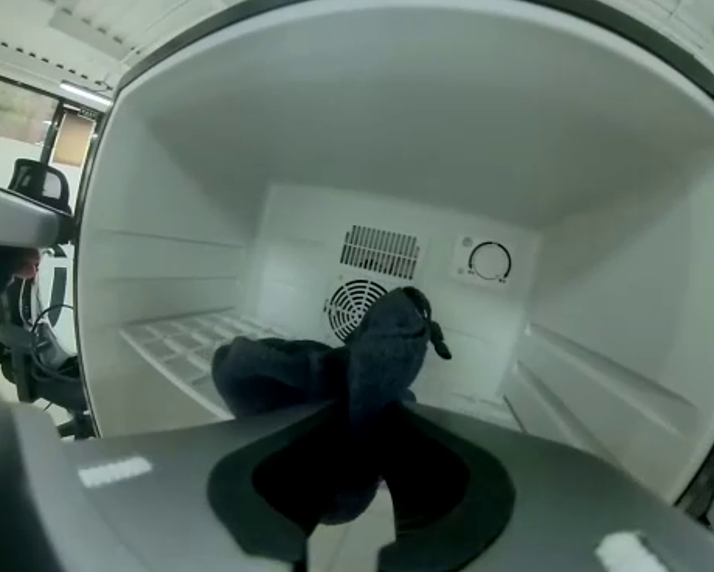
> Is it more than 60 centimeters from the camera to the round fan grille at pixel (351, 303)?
No
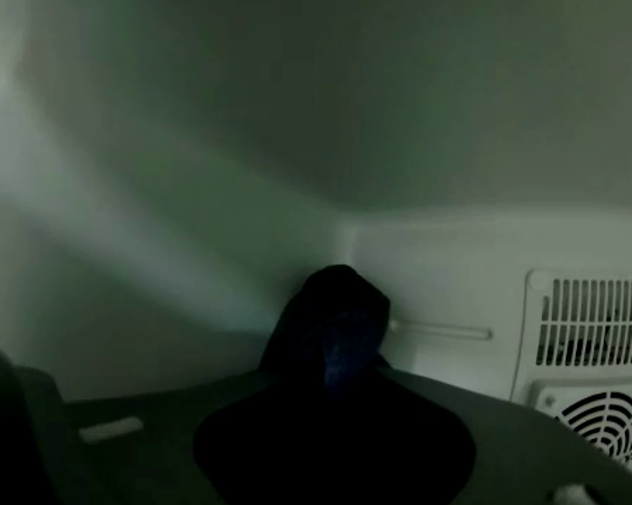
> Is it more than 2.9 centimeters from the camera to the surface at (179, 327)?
Yes
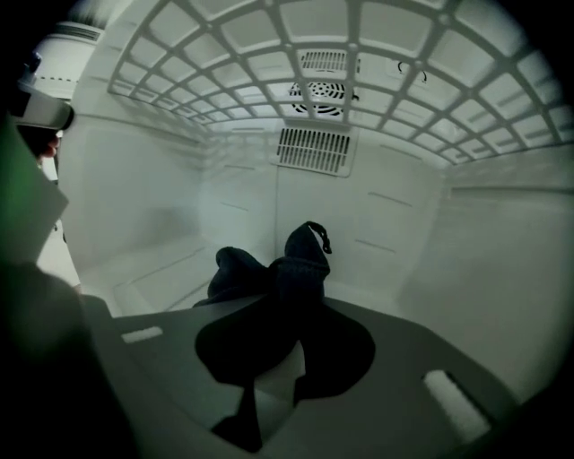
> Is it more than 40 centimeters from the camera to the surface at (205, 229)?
No
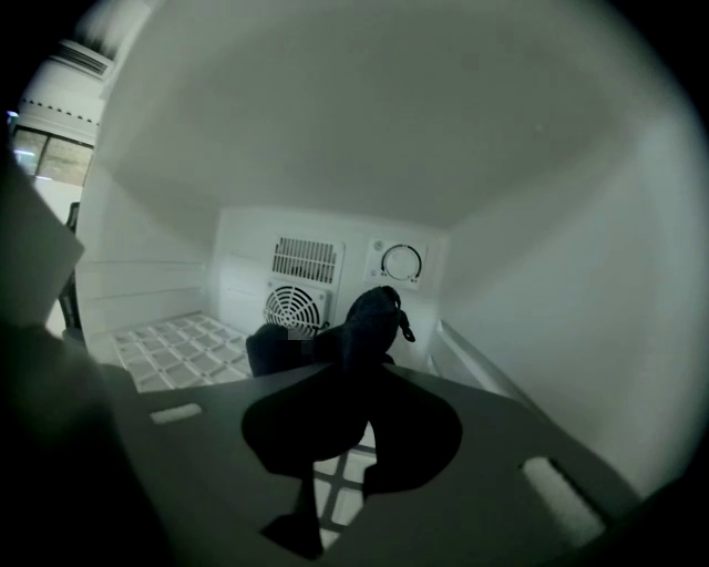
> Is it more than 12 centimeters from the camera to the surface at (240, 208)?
Yes
